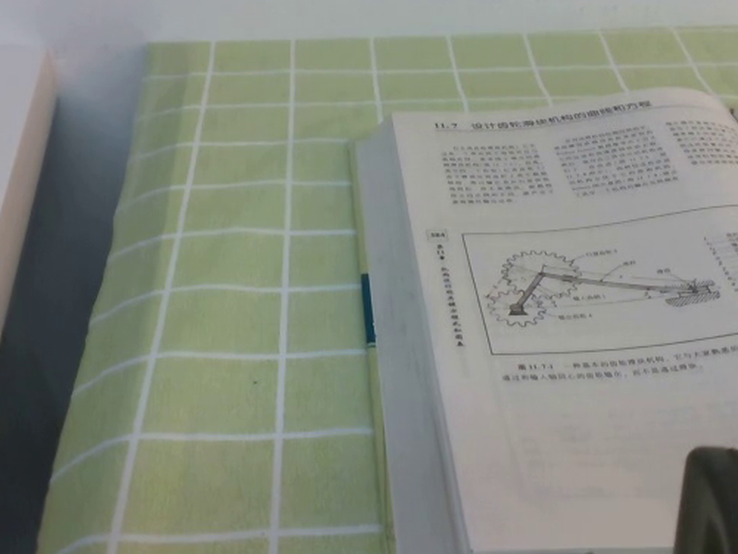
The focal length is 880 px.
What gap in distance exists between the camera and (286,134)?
1.548ft

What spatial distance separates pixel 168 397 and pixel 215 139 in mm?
184

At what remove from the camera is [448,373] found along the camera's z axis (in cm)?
30.7

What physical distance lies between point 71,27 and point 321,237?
0.248 meters

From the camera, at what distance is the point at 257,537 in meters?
0.280

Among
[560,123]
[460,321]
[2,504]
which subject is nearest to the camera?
[460,321]

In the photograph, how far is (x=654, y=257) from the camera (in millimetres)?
357

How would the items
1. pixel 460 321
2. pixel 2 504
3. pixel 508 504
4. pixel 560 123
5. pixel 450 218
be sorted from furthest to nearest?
pixel 2 504
pixel 560 123
pixel 450 218
pixel 460 321
pixel 508 504

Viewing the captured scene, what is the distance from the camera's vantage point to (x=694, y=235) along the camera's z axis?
1.202ft

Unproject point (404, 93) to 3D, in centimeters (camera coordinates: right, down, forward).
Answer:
(2.0, -10.6, 50.7)

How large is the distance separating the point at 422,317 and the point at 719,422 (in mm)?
111

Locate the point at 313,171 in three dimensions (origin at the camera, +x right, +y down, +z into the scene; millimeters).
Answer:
(-28, -53, 444)

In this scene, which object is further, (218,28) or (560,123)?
(218,28)

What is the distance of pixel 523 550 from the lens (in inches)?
9.88

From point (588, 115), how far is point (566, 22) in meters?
0.134

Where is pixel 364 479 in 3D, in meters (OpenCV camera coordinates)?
(-0.001, 0.068, 0.297)

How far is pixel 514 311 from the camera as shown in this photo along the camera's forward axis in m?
0.333

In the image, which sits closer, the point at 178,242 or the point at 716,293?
the point at 716,293

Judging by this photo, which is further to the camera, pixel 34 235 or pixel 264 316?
pixel 34 235

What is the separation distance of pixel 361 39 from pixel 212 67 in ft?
0.313

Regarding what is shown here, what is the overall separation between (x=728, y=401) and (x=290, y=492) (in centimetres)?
15.0

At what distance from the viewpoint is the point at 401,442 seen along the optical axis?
0.305 m

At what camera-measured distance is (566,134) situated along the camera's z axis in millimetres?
440
